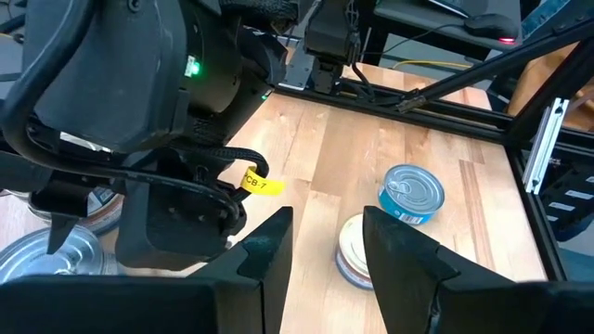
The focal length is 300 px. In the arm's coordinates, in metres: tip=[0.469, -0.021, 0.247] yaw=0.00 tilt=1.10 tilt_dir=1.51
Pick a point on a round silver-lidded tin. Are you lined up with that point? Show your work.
Round silver-lidded tin: pixel (81, 259)
Where the gripper would land if it went straight down: below the picture
Gap right in the picture ≈ -0.169 m
Gap up in the picture ≈ 0.049 m
Picture right, in the arm's axes = (cos(yaw), sin(yaw)) = (cos(0.00), sin(0.00)) = (1.000, 0.000)
Picture up, in the arm's axes = (-sin(yaw), cos(yaw)) = (0.000, 1.000)
Move = gap right * picture right + gap up * picture up = -0.169 * (1.000, 0.000) + 0.049 * (0.000, 1.000) = (-0.169, 0.049) m
Goal = tip + move = (0.469, -0.021) + (-0.169, 0.049) = (0.300, 0.028) m
Length of the move = sqrt((-0.169)^2 + 0.049^2) = 0.176 m
Lined up (within 0.02 m)? 0.176 >= 0.02, so no
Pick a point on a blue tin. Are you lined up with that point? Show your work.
Blue tin: pixel (411, 189)
Where the gripper would land if it went straight down: below the picture
Gap right in the picture ≈ 0.171 m
Gap up in the picture ≈ 0.205 m
Picture right, in the arm's axes = (cos(yaw), sin(yaw)) = (cos(0.00), sin(0.00)) = (1.000, 0.000)
Picture up, in the arm's axes = (-sin(yaw), cos(yaw)) = (0.000, 1.000)
Move = gap right * picture right + gap up * picture up = 0.171 * (1.000, 0.000) + 0.205 * (0.000, 1.000) = (0.171, 0.205) m
Goal = tip + move = (0.469, -0.021) + (0.171, 0.205) = (0.640, 0.184) m
Length of the move = sqrt(0.171^2 + 0.205^2) = 0.267 m
Lined up (within 0.02 m)? 0.267 >= 0.02, so no
